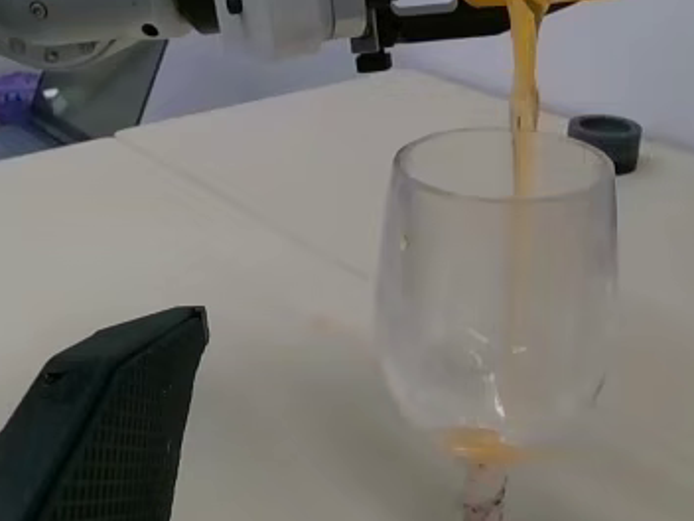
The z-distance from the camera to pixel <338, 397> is 386 mm.
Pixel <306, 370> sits 407 mm from the camera.
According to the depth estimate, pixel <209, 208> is 594 mm from the camera.
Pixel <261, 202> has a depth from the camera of 597 mm.
